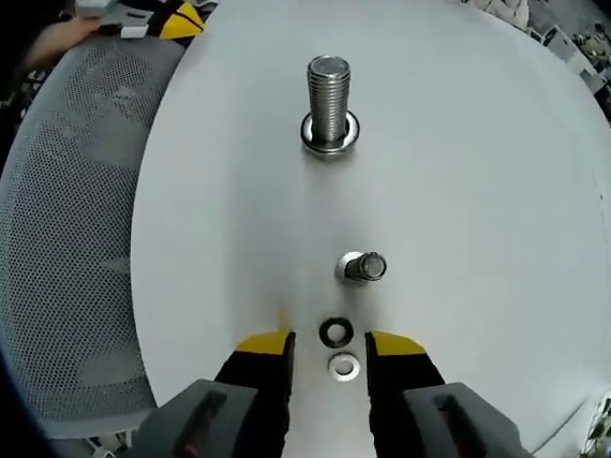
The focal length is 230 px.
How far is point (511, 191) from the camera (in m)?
0.131
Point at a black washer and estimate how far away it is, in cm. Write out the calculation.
Pixel: (334, 321)
Endpoints: (319, 333), (353, 333)
Apparent span = 353 - 319 = 34 px
Physical span ≈ 1.9 cm
Depth = focal length · physical span / apparent span = 230 · 1.9 / 34 = 12.9 cm
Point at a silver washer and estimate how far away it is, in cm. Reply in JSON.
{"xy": [340, 358], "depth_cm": 11.6}
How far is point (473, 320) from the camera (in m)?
0.117
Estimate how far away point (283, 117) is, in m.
0.149
